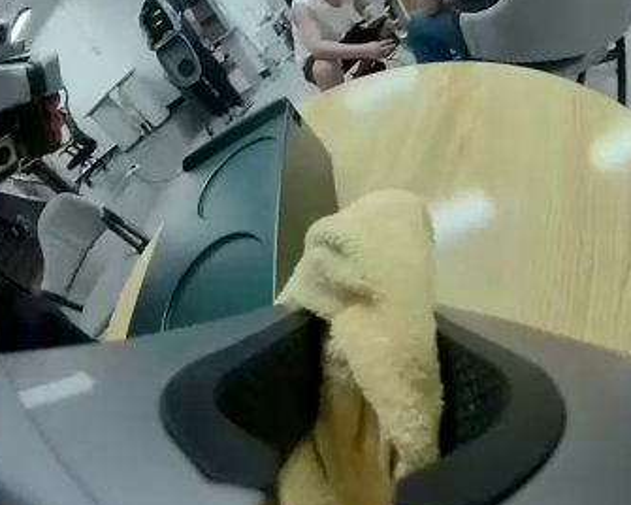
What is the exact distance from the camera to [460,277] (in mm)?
164

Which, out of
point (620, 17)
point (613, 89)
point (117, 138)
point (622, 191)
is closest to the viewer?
point (622, 191)

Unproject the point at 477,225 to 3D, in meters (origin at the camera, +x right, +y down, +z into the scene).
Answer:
(0.106, -0.013, 0.169)

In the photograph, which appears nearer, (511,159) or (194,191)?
(511,159)

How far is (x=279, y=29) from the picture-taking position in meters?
2.864

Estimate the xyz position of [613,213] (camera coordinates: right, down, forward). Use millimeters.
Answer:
(170, -9, 111)

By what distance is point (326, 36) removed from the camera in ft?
4.234

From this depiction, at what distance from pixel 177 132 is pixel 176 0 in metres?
1.532

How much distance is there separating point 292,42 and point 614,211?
389.3 centimetres

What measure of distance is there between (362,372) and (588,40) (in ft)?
2.413

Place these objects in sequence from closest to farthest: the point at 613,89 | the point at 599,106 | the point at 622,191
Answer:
the point at 622,191 → the point at 599,106 → the point at 613,89

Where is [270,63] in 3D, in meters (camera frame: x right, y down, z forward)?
(-0.632, -2.203, 2.910)

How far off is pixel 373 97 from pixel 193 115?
11.984ft

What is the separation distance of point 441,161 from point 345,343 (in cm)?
17.4

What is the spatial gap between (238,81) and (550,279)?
3477mm

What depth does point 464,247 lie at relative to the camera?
0.169 meters

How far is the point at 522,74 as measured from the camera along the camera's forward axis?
0.185 meters

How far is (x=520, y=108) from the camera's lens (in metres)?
0.175

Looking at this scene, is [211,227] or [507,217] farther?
[211,227]

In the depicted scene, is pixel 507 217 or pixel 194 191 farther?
pixel 194 191

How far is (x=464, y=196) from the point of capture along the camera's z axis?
18.1 centimetres

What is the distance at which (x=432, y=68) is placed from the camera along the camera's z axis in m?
0.267

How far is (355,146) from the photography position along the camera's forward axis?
278 mm
